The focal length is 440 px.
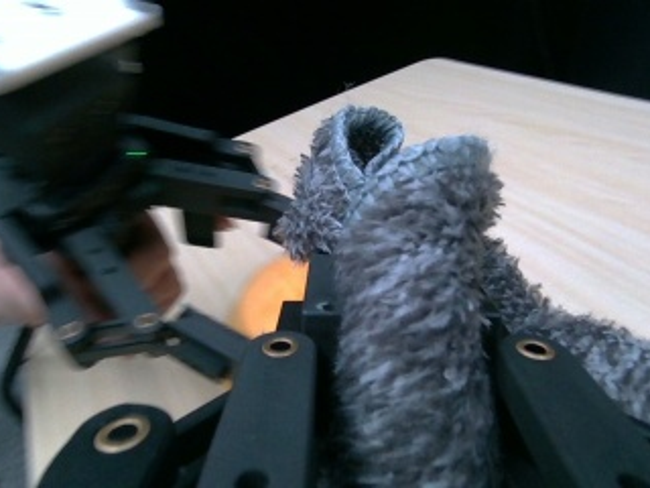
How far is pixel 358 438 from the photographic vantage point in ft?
0.215

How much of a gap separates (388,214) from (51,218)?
0.458ft

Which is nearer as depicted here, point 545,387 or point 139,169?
point 545,387

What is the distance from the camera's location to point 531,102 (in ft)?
1.626

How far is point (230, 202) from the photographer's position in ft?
0.624

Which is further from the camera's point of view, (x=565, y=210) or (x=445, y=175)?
(x=565, y=210)

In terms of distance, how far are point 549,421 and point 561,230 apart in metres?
0.304

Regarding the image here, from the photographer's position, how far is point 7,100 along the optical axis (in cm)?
14.0

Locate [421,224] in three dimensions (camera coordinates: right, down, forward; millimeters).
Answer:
(16, -3, 73)

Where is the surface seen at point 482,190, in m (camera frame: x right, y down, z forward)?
(0.028, -0.010, 0.078)

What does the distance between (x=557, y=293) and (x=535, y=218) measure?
0.082m

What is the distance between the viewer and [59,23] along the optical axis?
0.486 ft

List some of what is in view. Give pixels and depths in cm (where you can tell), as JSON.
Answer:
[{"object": "folded sock", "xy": [405, 336], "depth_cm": 6.6}, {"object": "toy", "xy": [269, 291]}]

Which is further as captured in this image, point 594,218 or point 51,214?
point 594,218

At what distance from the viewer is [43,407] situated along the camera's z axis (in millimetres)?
284

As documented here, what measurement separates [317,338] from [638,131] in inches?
18.14

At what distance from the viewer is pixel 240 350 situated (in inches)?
5.66

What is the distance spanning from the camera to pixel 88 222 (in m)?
0.173
